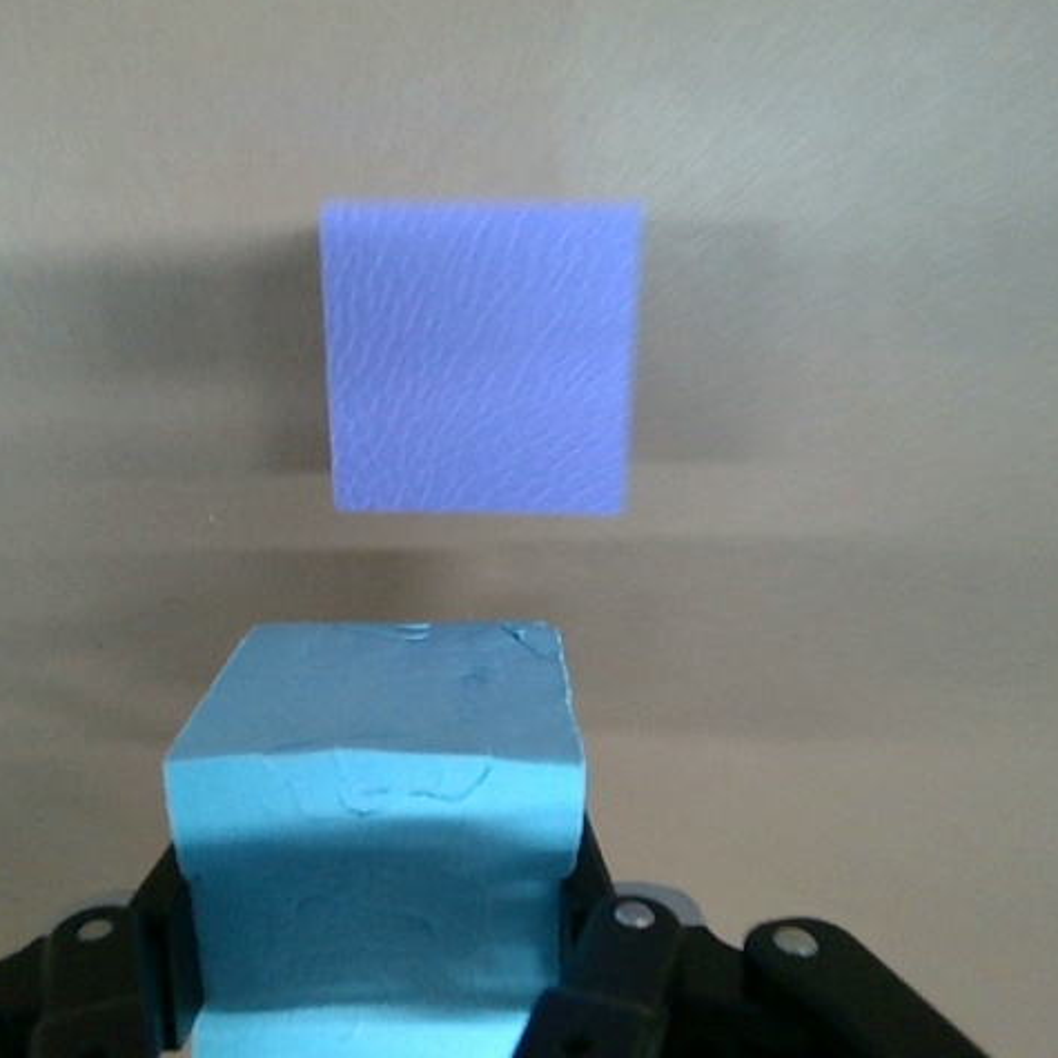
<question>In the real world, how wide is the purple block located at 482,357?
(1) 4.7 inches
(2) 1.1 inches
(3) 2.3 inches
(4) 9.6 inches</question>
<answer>3</answer>
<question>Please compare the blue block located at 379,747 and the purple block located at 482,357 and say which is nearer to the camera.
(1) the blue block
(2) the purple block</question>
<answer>1</answer>
